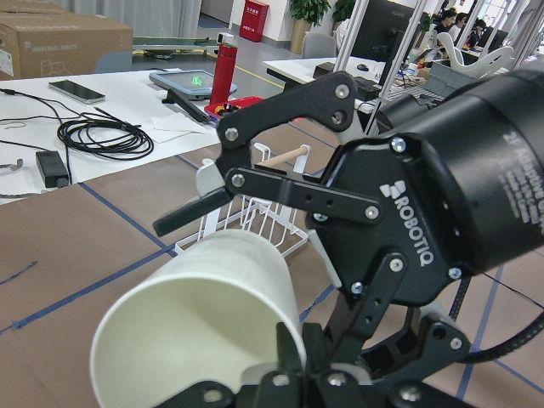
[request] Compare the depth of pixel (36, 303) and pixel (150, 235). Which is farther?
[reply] In this photo, of pixel (36, 303) and pixel (150, 235), the more distant one is pixel (150, 235).
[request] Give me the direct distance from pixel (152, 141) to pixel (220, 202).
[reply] Between pixel (152, 141) and pixel (220, 202), the distance is 100.0 cm.
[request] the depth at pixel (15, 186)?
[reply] The picture puts pixel (15, 186) at a depth of 79.7 cm.
